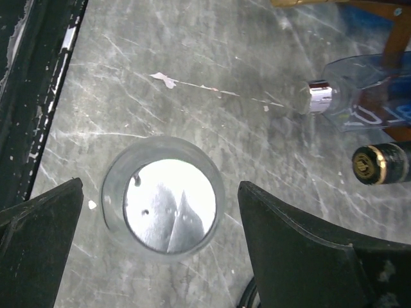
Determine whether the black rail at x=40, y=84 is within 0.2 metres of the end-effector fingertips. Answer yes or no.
No.

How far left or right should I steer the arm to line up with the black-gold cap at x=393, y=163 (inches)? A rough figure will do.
My estimate is 6 inches to the right.

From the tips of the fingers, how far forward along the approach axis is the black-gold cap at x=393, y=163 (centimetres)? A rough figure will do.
About 3 centimetres.

